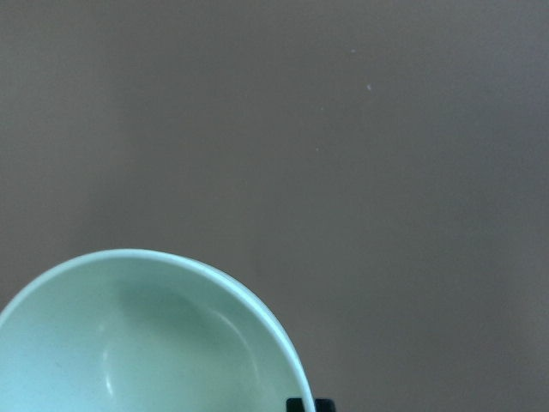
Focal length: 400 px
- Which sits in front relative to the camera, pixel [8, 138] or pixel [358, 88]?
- I'd say pixel [358, 88].
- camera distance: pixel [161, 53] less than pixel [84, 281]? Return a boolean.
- False
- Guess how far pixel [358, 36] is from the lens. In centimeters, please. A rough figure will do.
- 21cm, roughly.
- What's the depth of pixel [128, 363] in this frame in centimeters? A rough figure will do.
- Pixel [128, 363] sits about 18cm away.
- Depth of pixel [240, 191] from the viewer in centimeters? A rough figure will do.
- Approximately 23cm.
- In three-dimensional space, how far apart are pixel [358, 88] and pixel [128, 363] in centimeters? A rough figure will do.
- Around 18cm.
